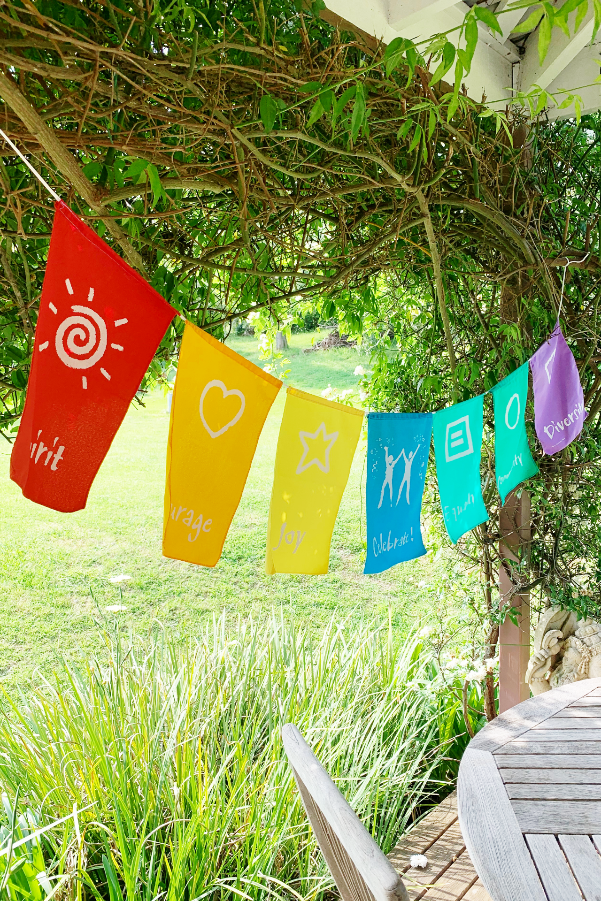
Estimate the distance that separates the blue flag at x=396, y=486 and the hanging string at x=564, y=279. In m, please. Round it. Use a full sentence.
Measured in 3D, the distance from the blue flag at x=396, y=486 to the hanging string at x=564, y=279 is 1.1 m.
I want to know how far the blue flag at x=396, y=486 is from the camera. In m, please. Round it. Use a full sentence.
The distance between the lens and the blue flag at x=396, y=486 is 2.0 m.
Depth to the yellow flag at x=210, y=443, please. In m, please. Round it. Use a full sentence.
Along the camera's viewing axis, the yellow flag at x=210, y=443 is 1.5 m out.
